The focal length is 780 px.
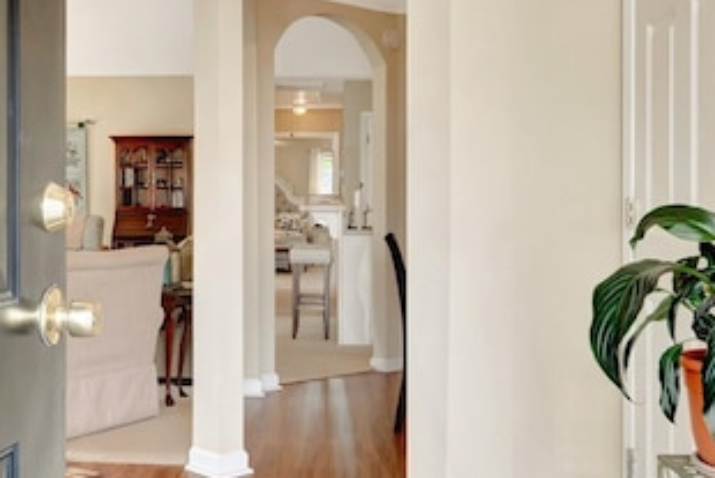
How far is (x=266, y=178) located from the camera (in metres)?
5.04

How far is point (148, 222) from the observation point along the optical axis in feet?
27.9

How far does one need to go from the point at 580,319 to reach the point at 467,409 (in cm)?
46

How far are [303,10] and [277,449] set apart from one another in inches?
112

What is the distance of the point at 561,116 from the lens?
104 inches

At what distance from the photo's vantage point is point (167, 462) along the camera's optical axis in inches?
137

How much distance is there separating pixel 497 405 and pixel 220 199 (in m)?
1.44

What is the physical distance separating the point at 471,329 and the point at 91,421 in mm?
2258

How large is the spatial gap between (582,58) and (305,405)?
9.11 ft

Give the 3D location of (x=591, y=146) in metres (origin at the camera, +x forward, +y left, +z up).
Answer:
(2.65, -0.74, 0.30)

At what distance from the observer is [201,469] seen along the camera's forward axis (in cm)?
336

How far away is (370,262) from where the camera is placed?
20.7 ft

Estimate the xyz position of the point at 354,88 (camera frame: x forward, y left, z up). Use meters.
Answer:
(7.20, 0.06, 1.36)

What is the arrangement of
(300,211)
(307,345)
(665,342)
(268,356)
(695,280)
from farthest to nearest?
1. (300,211)
2. (307,345)
3. (268,356)
4. (665,342)
5. (695,280)

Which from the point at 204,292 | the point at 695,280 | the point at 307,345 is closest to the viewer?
the point at 695,280

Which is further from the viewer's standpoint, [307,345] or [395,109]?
[307,345]

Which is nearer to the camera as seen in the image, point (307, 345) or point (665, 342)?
point (665, 342)

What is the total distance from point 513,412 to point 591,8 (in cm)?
133

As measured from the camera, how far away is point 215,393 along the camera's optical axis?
334 cm

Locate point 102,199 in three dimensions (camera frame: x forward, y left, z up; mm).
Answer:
(8535, 2881, 441)

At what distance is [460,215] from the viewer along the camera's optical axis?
2.65 metres

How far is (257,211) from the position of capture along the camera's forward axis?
4.87 meters

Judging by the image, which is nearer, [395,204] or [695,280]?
[695,280]
